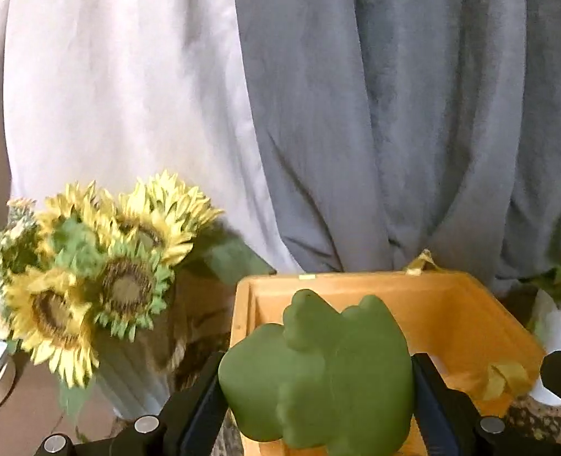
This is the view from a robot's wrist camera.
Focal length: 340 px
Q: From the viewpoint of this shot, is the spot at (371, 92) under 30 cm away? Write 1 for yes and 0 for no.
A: 0
